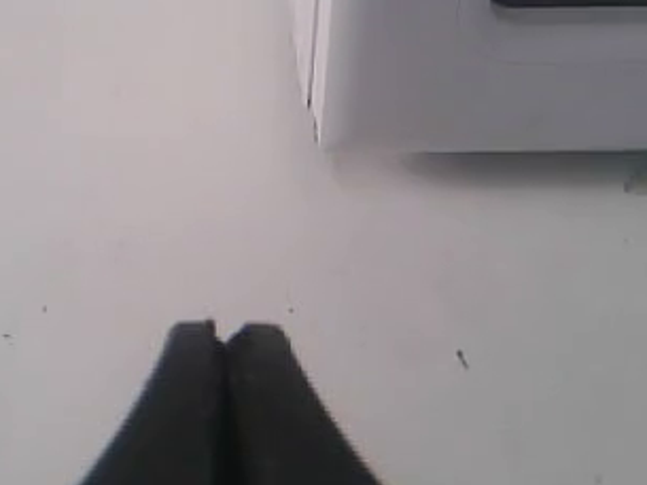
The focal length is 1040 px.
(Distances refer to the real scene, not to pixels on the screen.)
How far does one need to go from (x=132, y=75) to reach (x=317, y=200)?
0.363 feet

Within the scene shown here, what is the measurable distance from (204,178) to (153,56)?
0.090 m

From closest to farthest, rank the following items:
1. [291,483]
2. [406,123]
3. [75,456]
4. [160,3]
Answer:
[291,483] < [75,456] < [406,123] < [160,3]

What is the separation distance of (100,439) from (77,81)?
0.188 metres

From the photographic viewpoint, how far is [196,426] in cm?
9.3

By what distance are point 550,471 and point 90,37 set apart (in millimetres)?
274

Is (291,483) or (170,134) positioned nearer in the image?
(291,483)

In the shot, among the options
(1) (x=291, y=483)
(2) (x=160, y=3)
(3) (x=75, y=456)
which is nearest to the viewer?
(1) (x=291, y=483)

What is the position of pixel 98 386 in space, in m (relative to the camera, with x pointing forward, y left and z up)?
(0.307, 0.066, -0.042)

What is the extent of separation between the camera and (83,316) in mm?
328

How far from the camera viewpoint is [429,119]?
0.358 metres

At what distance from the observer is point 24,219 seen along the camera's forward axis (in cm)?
36.0

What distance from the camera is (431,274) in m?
0.356

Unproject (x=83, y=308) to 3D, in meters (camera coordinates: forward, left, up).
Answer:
(0.330, 0.076, -0.021)

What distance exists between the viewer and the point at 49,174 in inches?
14.99

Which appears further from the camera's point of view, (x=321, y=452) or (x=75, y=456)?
(x=75, y=456)

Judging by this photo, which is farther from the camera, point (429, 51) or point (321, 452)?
point (429, 51)

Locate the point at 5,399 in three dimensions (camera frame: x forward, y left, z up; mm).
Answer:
(300, 91, -45)

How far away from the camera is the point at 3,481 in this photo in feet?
0.916

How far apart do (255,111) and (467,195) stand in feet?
0.306

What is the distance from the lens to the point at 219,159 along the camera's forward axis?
0.395 metres

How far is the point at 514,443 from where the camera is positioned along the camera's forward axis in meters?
0.305

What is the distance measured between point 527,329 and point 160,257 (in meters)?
0.120
